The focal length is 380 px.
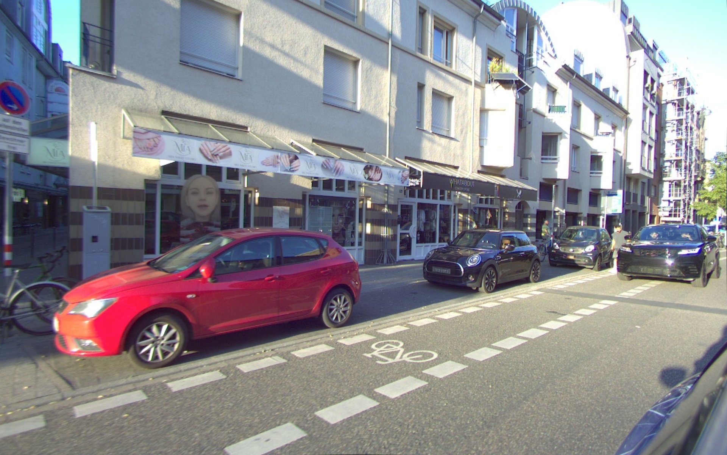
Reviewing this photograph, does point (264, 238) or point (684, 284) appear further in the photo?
point (684, 284)

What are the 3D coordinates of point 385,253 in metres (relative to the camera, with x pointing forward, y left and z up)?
(12.84, -0.92, -0.98)

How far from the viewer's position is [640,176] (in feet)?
114

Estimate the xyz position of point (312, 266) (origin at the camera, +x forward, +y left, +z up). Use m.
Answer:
(5.35, 0.65, -0.60)

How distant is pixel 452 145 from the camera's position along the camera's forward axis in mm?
15375

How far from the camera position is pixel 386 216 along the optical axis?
1290 centimetres

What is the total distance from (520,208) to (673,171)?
29739mm

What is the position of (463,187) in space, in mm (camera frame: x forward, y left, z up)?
(13693, -3827, 1265)

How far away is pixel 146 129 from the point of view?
698 centimetres

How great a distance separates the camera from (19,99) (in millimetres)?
4930

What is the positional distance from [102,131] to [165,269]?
4808 millimetres

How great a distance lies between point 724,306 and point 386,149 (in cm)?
917

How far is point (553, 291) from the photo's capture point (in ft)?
28.6

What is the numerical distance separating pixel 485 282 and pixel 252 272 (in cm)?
570

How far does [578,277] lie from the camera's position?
11142mm

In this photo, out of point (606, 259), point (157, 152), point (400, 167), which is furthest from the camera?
point (606, 259)

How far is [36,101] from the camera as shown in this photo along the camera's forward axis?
5.07 meters

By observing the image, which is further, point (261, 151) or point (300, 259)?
point (261, 151)

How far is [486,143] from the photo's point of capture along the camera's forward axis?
17.0 m

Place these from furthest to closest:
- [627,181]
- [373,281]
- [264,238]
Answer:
[627,181] → [373,281] → [264,238]

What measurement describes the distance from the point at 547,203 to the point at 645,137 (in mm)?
16869

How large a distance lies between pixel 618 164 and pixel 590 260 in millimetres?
21886

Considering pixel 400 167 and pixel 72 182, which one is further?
pixel 400 167
